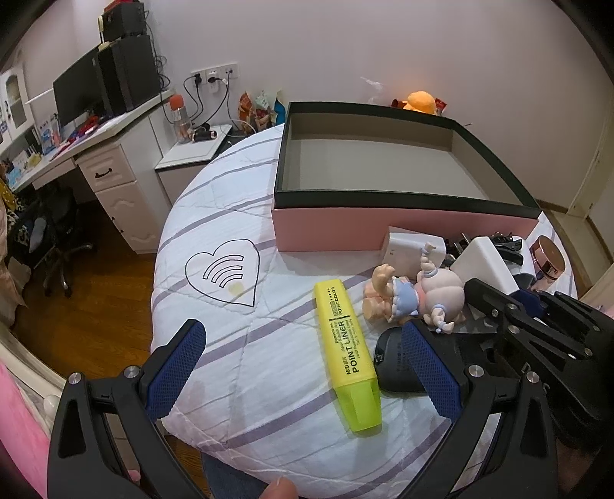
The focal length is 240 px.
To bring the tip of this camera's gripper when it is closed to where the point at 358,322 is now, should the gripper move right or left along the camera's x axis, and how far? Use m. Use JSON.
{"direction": "right", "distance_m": 0.037}

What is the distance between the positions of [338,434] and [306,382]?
4.0cm

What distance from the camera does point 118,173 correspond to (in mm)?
716

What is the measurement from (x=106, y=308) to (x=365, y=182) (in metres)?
1.371

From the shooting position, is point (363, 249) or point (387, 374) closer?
point (387, 374)

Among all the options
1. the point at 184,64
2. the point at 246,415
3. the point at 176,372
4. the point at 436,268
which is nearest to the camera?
the point at 176,372

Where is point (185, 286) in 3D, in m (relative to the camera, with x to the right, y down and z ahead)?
(-0.094, 0.028, 0.175)

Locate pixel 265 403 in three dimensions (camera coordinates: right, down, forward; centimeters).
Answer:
(-2.2, 9.2, 12.1)

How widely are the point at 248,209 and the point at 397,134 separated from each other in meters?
0.274

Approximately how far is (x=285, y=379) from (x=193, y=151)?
3.562ft

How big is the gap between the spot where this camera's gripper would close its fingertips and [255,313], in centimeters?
4.5

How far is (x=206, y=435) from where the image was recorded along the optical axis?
10.8 centimetres

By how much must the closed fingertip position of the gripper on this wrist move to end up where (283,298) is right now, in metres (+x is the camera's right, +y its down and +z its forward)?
(-0.013, -0.002, 0.038)

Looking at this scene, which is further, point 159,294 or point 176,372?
point 159,294

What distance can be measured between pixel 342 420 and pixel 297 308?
0.083 meters

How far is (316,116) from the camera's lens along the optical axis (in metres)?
0.314

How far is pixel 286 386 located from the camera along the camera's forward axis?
12.8 cm

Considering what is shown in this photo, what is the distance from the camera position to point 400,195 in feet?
0.511

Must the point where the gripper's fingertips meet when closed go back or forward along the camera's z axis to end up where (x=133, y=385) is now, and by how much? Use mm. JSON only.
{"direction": "back", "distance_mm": 76}

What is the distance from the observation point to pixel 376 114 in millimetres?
308

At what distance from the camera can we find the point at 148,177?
2.793 ft

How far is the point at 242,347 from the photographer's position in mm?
146

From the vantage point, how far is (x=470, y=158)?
27.3 cm

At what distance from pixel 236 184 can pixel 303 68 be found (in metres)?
1.036

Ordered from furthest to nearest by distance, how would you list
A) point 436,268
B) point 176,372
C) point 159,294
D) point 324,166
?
1. point 324,166
2. point 159,294
3. point 436,268
4. point 176,372

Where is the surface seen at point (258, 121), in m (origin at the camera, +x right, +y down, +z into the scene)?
(-0.209, -0.629, 0.998)

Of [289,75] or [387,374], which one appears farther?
[289,75]
